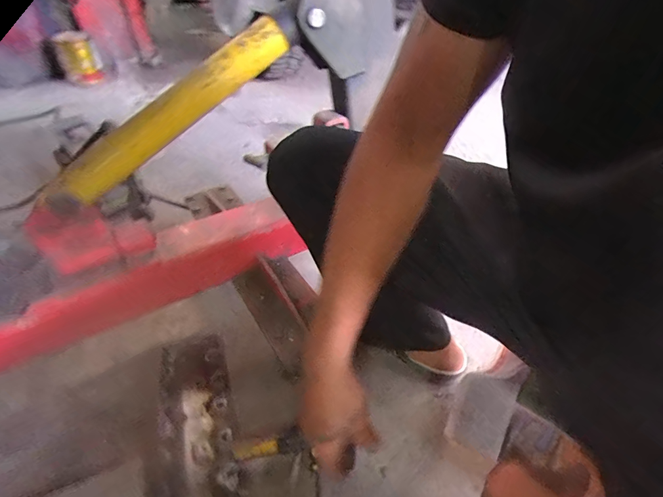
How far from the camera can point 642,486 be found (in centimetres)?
33.7

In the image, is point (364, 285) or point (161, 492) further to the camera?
point (161, 492)

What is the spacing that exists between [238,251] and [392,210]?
1.325 feet

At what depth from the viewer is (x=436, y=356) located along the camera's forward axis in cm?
62.7

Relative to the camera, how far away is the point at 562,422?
40.0 centimetres

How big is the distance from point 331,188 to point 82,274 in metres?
0.403

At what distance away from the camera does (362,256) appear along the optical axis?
1.146 feet

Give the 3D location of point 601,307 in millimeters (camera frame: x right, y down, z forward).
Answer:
(306, 67, 408)

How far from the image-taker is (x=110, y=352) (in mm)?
695

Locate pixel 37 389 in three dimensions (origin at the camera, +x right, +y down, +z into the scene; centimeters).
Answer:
(-49.9, 24.0, 65.1)

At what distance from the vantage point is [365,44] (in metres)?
0.601

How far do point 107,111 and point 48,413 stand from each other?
1307 millimetres

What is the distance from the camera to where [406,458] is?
578mm

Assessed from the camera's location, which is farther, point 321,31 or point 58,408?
point 58,408

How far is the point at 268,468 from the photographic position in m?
0.547

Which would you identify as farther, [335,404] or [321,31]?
[321,31]

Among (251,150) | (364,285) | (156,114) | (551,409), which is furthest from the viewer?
(251,150)

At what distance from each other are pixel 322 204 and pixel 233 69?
0.227m

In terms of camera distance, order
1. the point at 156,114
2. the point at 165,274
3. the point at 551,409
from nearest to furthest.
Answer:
the point at 551,409, the point at 156,114, the point at 165,274

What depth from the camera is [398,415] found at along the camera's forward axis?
0.628 metres

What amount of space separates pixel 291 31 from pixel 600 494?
68.0 centimetres

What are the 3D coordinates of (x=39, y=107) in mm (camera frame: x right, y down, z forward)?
(-1105, -535, 1443)

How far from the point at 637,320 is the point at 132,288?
0.677 m
